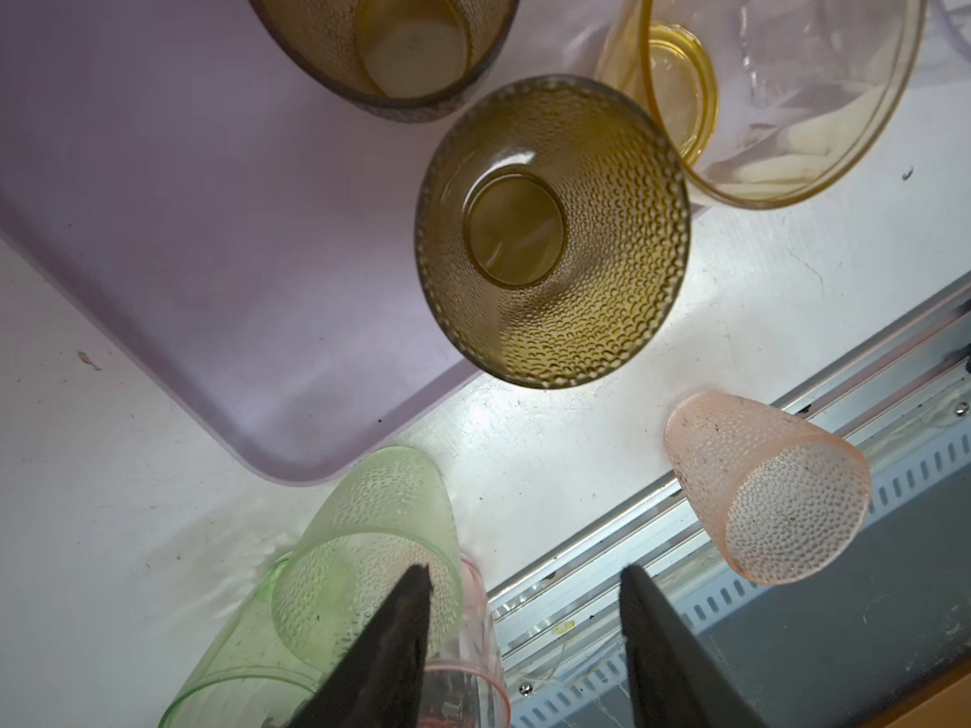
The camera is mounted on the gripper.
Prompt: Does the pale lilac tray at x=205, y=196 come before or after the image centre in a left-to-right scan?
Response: before

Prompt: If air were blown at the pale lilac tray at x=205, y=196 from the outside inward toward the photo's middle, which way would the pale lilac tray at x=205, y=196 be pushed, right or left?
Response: right

